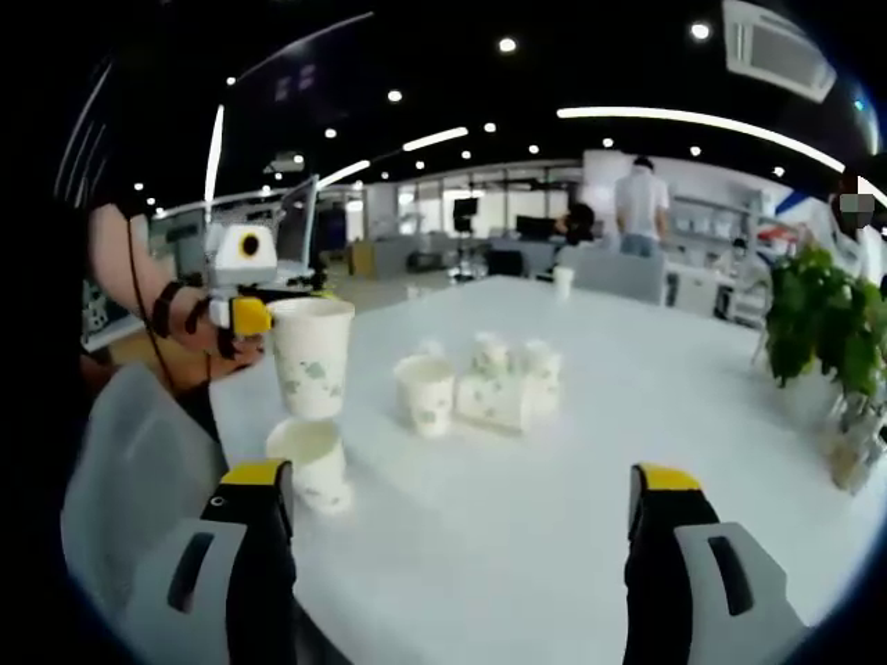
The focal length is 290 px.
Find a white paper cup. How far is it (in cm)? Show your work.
Location: (426, 377)
Endpoints: (424, 355), (424, 435)
Span in the image = 435 − 355 = 80 px
True span ≈ 9.8 cm
Distance = focal length × true span ÷ span in the image = 290 × 9.8 ÷ 80 = 35.5 cm
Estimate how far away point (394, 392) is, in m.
0.43
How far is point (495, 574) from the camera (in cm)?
17.3
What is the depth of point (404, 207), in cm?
564.2
